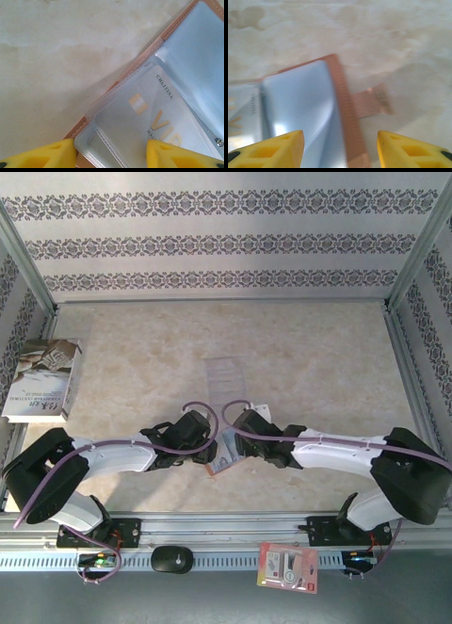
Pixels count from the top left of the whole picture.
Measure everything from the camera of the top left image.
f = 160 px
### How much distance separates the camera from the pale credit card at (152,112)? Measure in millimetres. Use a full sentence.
Along the camera's viewing axis, the pale credit card at (152,112) is 98mm out.

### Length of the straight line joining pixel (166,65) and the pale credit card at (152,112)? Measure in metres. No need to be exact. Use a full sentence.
Going straight from pixel (166,65) to the pale credit card at (152,112) covers 0.03m.

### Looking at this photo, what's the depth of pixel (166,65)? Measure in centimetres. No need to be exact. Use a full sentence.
The camera is separated from pixel (166,65) by 11cm.

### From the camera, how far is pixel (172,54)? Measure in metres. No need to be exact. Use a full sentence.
From where the picture was taken, pixel (172,54) is about 0.11m away.

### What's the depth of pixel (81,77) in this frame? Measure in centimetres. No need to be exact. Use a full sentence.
The range from the camera to pixel (81,77) is 10cm.

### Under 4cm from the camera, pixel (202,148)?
No

